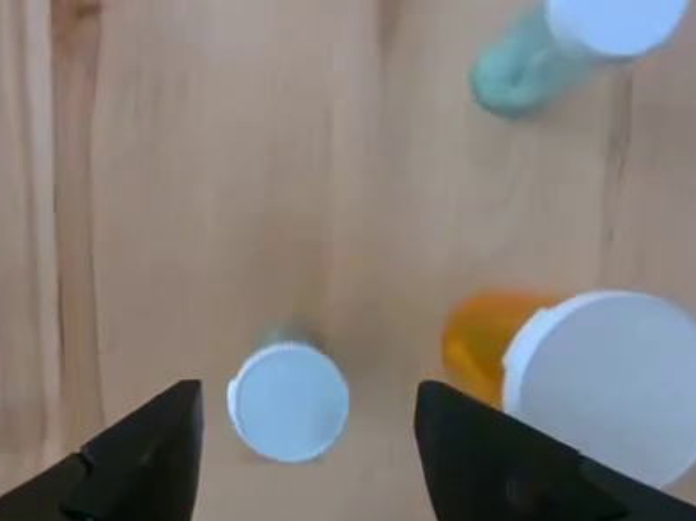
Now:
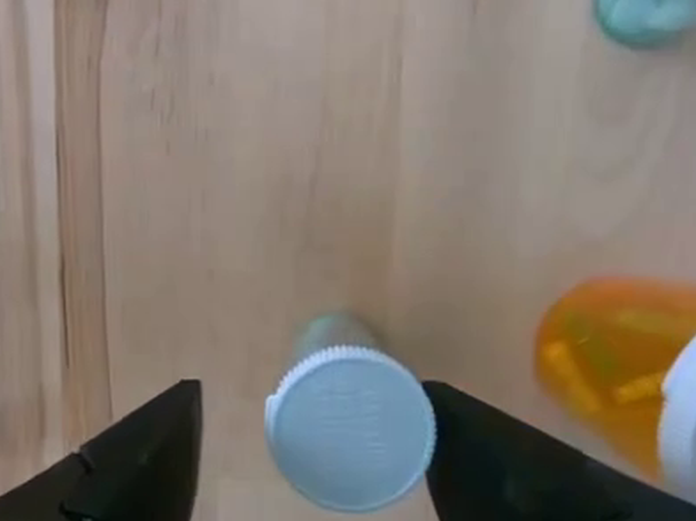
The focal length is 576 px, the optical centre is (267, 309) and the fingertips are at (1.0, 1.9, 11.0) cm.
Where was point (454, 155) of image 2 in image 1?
[374, 193]
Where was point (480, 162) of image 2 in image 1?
[394, 198]
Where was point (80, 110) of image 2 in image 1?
[74, 162]
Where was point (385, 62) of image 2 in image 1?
[319, 121]
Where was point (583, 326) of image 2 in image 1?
[477, 328]
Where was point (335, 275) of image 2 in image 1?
[283, 289]
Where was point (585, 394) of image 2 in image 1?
[480, 382]
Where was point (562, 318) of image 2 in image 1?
[460, 321]
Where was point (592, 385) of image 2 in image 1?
[485, 374]
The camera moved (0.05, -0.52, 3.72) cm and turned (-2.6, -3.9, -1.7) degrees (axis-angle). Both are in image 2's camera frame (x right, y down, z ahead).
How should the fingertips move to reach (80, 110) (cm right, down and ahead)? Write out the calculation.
Same point in image 1: (74, 162)
Lens distortion: small
Corrected for the turn = (74, 162) rotated by (2.6, 3.9, 1.7) degrees = (119, 132)
Parallax in x = 119 - 80 = 39 px
Pixels from centre = 119 - 267 = -148 px
Depth = (focal length · move right - pixels from centre · move ahead) / parallax = (576 · 0.05 - (-148) · 3.72) / 39 = (28.8 - (-550.56)) / 39 = 579.36 / 39 = 14.9 cm
Right of the camera = (x - centre x) · depth / focal length = (80 - 267) · 14.9 / 576 = -4.8 cm
Down from the camera = (y - centre y) · depth / focal length = (110 - 309) · 14.9 / 576 = -5.1 cm
Offset = (right, down, depth) - fingertips = (-4.8, -5.1, 14.9) - (1.0, 1.9, 11.0) = (-5.8, -7.0, 3.9) cm
Between the fingers? no
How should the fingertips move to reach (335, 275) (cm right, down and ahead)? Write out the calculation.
Same point in image 1: (283, 289)
Lens distortion: small
Corrected for the turn = (283, 289) rotated by (2.6, 3.9, 1.7) degrees = (323, 264)
Parallax in x = 323 - 335 = -12 px
Pixels from centre = 323 - 267 = 56 px
Depth = (focal length · move right - pixels from centre · move ahead) / parallax = (576 · 0.05 - 56 · 3.72) / (-12) = (28.8 - 208.32) / (-12) = -179.52 / (-12) = 15.0 cm
Right of the camera = (x - centre x) · depth / focal length = (335 - 267) · 15.0 / 576 = 1.8 cm
Down from the camera = (y - centre y) · depth / focal length = (275 - 309) · 15.0 / 576 = -0.9 cm
Offset = (right, down, depth) - fingertips = (1.8, -0.9, 15.0) - (1.0, 1.9, 11.0) = (0.8, -2.8, 4.0) cm
Between the fingers? no
